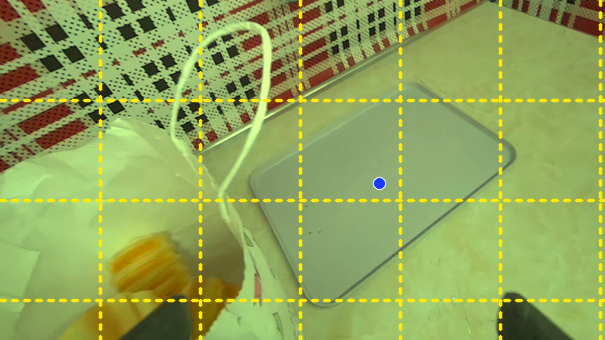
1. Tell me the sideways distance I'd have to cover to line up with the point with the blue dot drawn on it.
For the point with the blue dot drawn on it: 0.060 m to the right.
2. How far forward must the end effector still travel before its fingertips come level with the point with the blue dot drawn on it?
Something like 0.354 m.
